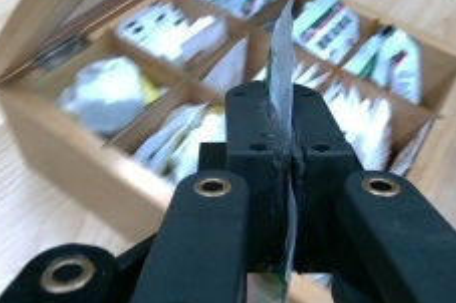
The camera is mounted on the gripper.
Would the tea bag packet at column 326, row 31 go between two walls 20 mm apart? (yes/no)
no
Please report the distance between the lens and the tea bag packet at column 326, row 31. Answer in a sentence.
It's about 313 mm away.
